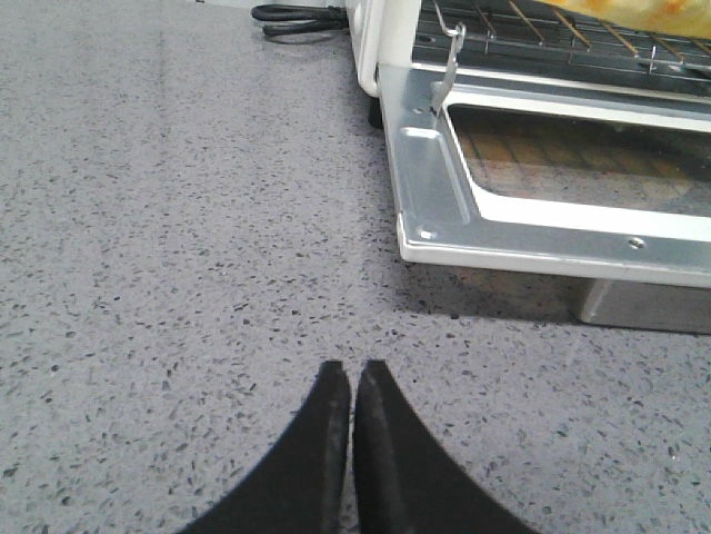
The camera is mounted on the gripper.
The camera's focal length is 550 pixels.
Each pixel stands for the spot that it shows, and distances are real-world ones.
* **direct distance the spot at pixel (311, 402)–the spot at pixel (684, 381):** 6.0 inches
* **point-to-point distance the spot at pixel (158, 445)–the spot at pixel (148, 382):** 0.9 inches
* **camera range to the spot at pixel (311, 402):** 3.6 inches
* **the spot at pixel (584, 322) vs the spot at pixel (148, 382) closest:** the spot at pixel (148, 382)
* **the spot at pixel (684, 381) depth:** 7.4 inches
* **the spot at pixel (59, 210) range from camera:** 9.0 inches
* **the spot at pixel (650, 282) to the spot at pixel (59, 210) straight line:** 9.0 inches
* **the spot at pixel (158, 445) range from camera:** 5.8 inches
